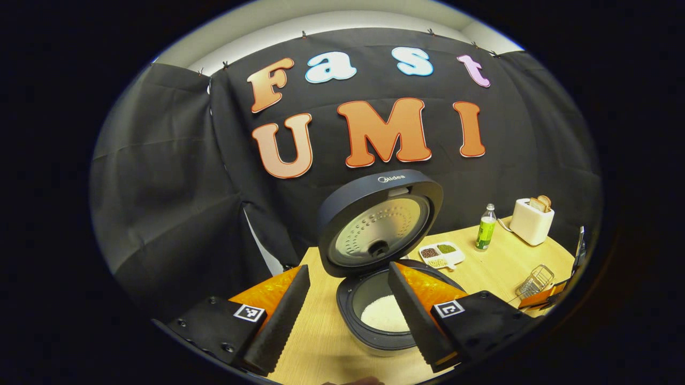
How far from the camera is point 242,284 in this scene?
2.402ft

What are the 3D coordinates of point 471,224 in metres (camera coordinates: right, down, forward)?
(0.617, 0.153, 0.641)

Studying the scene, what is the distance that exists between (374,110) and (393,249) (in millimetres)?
573

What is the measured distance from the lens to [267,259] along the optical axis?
1057mm

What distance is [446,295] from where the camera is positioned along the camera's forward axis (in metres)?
0.08

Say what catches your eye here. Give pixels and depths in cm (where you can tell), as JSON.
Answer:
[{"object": "rice cooker", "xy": [380, 321], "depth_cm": 27.5}, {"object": "wooden table", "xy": [321, 342]}]

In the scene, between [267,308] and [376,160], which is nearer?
[267,308]

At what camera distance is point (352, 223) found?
247mm

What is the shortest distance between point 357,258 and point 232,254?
30.17 inches

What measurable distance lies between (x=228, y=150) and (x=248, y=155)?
135 millimetres

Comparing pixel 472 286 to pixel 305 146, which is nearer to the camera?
pixel 472 286

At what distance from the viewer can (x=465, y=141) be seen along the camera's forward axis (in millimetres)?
549

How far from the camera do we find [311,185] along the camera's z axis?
0.74 m

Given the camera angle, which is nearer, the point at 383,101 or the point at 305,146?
the point at 383,101

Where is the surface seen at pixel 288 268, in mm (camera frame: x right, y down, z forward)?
(-399, 598, 1116)

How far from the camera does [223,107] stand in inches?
26.73

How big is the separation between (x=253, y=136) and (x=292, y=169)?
0.976ft

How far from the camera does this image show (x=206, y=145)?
651 mm
